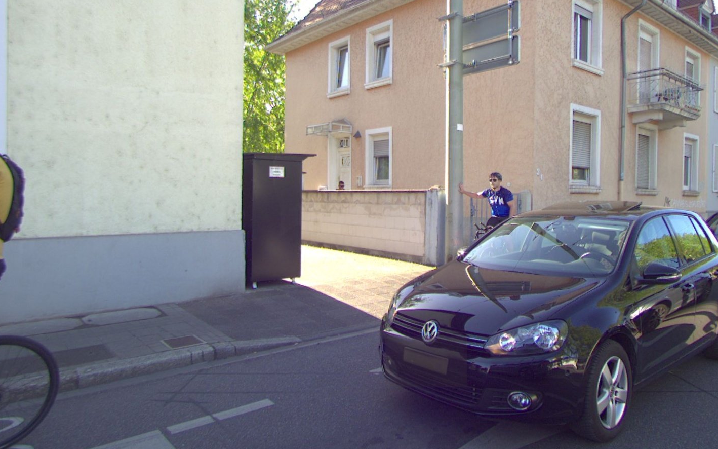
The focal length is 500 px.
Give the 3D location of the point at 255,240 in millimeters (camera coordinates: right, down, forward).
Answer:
(-1522, 222, 7474)

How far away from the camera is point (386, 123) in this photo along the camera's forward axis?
52.5 ft

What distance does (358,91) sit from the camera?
1706 cm

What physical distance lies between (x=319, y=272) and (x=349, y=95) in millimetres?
10014

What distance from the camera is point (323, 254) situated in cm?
1129

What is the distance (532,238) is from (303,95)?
1584cm

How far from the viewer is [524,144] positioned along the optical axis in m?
12.2

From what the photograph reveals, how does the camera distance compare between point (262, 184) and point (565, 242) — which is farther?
point (262, 184)

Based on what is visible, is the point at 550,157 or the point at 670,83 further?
the point at 670,83

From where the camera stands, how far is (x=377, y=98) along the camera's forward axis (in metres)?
16.3

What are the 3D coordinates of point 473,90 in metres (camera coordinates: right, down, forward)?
(3.07, -3.44, 13.30)

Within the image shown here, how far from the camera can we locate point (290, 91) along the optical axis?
808 inches

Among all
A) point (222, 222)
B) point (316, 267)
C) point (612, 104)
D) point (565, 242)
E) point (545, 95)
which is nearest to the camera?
point (565, 242)

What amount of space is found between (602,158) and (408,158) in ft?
18.3

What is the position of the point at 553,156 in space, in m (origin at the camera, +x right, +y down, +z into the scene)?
(4.88, -1.64, 12.46)

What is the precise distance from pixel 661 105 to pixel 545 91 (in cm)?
514

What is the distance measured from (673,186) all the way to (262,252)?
16101mm

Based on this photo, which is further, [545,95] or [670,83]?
[670,83]

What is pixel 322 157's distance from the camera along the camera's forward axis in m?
18.9

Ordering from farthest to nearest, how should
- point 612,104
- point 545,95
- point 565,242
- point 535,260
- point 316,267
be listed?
1. point 612,104
2. point 545,95
3. point 316,267
4. point 565,242
5. point 535,260

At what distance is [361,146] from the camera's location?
17059 mm

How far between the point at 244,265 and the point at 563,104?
31.0ft

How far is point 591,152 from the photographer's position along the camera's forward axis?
14106 millimetres
